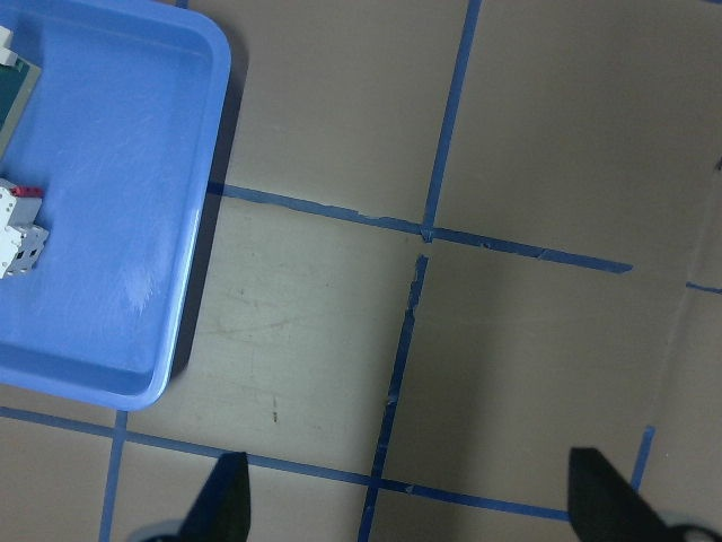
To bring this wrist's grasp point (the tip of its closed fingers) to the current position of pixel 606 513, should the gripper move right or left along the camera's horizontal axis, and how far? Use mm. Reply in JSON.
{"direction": "right", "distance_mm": 45}

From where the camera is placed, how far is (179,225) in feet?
1.501

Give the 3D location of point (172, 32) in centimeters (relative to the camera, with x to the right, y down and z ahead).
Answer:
(-15.8, -19.3, 42.4)

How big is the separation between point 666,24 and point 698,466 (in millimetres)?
402

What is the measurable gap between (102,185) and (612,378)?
1.604ft

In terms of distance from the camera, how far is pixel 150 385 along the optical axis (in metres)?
0.447

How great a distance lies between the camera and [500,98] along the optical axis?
1.470ft

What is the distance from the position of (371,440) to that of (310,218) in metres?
0.213

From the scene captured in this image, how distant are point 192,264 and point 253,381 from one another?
119 millimetres

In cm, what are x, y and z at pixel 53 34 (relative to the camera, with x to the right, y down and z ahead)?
(-26.5, -20.0, 44.0)

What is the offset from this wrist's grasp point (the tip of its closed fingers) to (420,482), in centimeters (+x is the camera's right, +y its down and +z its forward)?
(3.9, 14.2, 33.1)

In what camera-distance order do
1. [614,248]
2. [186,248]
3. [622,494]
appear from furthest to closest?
[614,248]
[186,248]
[622,494]

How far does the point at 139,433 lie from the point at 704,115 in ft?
1.905

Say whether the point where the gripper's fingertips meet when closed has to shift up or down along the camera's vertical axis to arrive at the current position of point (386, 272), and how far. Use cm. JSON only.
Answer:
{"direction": "up", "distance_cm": 5.6}

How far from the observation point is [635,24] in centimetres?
44.1

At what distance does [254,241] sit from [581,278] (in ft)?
0.965

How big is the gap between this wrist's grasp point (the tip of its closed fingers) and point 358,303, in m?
0.312

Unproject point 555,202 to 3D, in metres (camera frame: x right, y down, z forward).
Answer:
(0.167, -0.059, 0.459)

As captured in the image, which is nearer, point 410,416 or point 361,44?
point 361,44

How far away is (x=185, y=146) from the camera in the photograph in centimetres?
45.0

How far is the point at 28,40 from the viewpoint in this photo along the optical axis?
0.440 meters

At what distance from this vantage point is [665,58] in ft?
1.458

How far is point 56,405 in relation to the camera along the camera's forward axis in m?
0.481

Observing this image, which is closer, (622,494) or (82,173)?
(622,494)

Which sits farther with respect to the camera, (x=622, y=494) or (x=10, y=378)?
(x=10, y=378)

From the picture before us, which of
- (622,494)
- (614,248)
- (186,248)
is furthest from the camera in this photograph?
(614,248)

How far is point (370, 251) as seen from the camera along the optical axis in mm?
464
